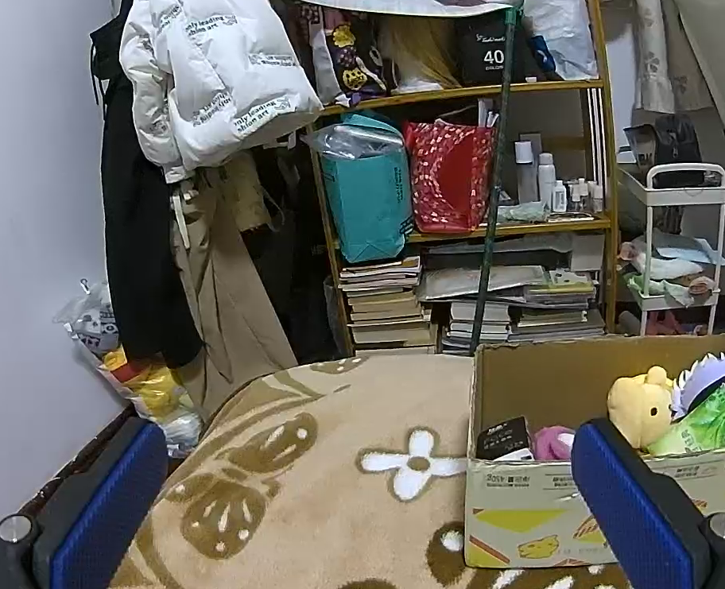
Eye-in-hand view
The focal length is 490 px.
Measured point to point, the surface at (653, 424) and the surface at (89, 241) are 122 centimeters apart.
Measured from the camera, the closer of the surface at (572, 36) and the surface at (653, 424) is the surface at (653, 424).
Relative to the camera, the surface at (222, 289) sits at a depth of 113 centimeters.
